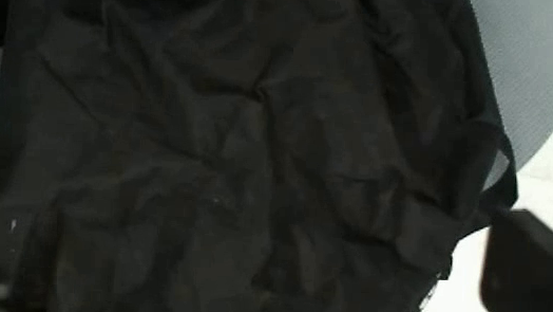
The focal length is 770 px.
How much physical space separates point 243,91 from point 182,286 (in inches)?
4.59

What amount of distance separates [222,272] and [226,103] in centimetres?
9.8

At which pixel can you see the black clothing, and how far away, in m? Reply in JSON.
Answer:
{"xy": [206, 94], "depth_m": 0.433}

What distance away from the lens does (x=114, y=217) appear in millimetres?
429

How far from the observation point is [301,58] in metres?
0.442

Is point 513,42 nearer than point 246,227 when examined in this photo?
No

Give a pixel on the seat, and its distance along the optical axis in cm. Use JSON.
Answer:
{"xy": [521, 8], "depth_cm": 65.9}

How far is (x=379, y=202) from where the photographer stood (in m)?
0.494

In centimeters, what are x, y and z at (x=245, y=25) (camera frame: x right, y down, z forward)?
(-1.8, -7.3, 43.8)

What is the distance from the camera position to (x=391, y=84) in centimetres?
50.4

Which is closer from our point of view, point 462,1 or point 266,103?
point 266,103

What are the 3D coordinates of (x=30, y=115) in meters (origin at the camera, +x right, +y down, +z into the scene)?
(-0.141, -0.023, 0.429)

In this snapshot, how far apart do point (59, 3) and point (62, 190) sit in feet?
0.355

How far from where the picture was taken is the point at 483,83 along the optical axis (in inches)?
22.54

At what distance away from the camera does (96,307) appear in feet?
1.415

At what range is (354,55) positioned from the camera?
17.58 inches

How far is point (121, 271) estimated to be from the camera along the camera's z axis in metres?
0.431

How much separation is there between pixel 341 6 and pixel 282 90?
0.183ft
